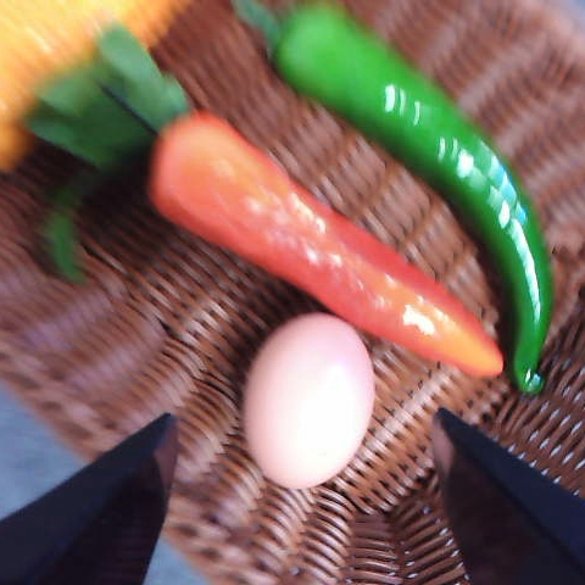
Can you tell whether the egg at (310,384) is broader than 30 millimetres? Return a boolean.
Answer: true
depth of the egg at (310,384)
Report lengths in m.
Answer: 0.18 metres
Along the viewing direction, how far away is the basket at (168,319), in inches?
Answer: 9 inches
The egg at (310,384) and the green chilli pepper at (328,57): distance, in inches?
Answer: 4 inches
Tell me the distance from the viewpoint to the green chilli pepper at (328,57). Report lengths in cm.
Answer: 19 centimetres
